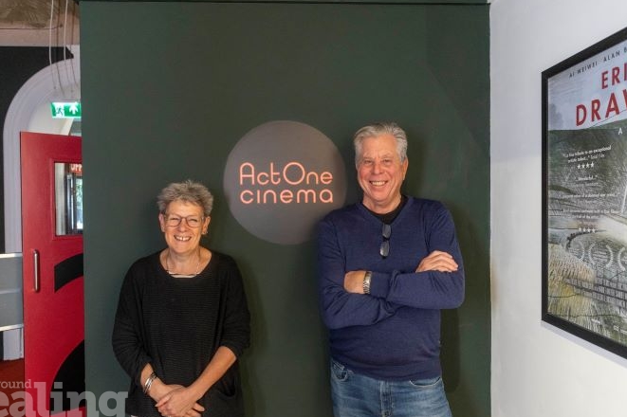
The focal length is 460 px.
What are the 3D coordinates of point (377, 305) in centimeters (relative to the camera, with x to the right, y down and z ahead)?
(25, 38, 180)

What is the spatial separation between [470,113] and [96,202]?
1912mm

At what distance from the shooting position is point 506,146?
220 cm

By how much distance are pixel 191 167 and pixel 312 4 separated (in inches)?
39.9

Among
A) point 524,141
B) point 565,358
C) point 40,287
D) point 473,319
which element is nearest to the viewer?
point 565,358

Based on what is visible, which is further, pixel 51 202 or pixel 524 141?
pixel 51 202

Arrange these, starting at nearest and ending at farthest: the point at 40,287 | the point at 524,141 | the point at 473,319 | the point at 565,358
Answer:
the point at 565,358 → the point at 524,141 → the point at 473,319 → the point at 40,287

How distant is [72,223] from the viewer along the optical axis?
3.08m

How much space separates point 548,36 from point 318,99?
1037mm

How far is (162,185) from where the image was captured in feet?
7.46

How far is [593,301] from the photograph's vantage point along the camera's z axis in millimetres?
1511

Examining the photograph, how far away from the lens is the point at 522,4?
2023 millimetres

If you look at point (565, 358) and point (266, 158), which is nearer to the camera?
point (565, 358)

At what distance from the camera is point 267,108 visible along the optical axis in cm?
231

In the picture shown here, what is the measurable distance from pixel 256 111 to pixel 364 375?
1.33 metres

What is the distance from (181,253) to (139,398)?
24.3 inches

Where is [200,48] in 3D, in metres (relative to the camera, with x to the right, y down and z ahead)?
(-0.56, -0.79, 2.28)

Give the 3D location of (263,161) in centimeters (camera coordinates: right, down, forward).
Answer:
(-25, -23, 231)

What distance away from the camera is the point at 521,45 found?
2.04 m

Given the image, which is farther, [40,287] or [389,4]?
[40,287]

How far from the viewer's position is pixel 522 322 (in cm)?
207

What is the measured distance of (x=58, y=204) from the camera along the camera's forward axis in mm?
3020

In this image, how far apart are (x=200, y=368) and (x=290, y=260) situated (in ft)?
2.21
